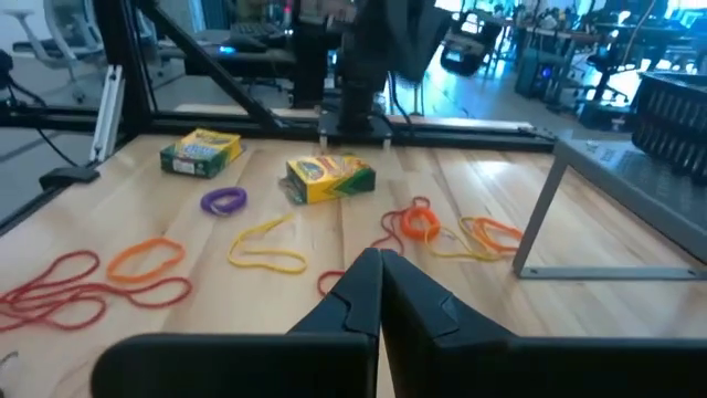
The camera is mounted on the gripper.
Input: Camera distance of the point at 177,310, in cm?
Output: 28.4cm.
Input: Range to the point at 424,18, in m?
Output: 0.286m.
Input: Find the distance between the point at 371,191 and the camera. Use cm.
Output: 47.4cm.
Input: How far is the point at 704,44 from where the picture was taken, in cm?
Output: 359.1cm.
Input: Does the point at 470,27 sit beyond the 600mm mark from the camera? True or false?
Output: False.
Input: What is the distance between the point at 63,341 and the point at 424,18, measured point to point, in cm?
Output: 36.3cm.
